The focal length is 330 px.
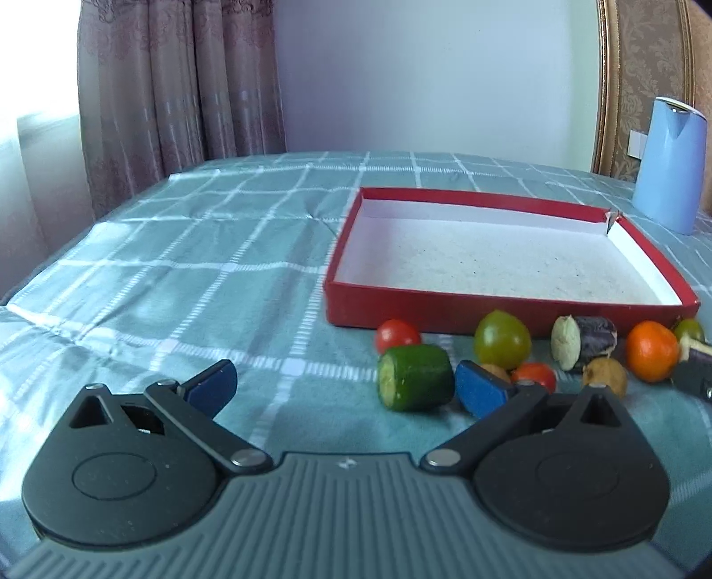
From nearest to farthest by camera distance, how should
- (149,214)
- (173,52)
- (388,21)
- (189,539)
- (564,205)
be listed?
(189,539) < (564,205) < (149,214) < (173,52) < (388,21)

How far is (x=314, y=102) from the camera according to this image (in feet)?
3.921

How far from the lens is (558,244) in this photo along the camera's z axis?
0.302m

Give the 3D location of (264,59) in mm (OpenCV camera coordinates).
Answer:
(-340, -911, 1110)

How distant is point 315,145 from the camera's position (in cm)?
130.0

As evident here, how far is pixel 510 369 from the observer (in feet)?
0.535

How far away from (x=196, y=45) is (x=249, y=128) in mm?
430

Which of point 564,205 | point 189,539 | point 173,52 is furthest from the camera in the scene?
point 173,52

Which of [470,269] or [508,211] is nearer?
[470,269]

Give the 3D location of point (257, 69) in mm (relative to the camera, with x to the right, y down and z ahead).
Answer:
(-362, -860, 1107)

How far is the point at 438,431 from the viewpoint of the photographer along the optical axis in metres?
0.142

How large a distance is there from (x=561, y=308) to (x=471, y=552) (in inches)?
7.13

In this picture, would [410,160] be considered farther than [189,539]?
Yes

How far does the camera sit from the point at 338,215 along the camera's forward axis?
14.59 inches

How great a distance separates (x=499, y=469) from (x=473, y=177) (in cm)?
53.0

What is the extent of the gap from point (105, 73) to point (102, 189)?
333 mm

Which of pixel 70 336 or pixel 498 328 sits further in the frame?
pixel 70 336

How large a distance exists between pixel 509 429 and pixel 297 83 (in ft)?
4.629

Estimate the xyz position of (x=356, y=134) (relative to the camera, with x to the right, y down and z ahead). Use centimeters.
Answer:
(3.6, -57.9, 121.2)

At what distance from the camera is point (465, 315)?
0.191 m

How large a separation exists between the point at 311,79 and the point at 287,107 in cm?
16.8

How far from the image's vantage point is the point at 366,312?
0.203 m

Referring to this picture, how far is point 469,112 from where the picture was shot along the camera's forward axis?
3.311 ft
